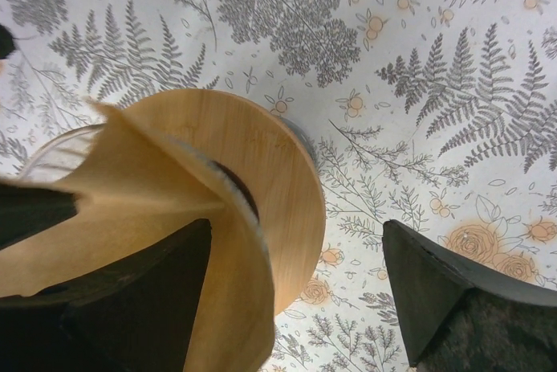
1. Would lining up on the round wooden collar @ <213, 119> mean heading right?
no
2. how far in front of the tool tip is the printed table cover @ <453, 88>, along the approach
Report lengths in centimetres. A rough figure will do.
14 centimetres
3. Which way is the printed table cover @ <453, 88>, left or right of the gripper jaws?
right
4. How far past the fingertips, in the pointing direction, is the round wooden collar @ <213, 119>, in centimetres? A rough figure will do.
4 centimetres
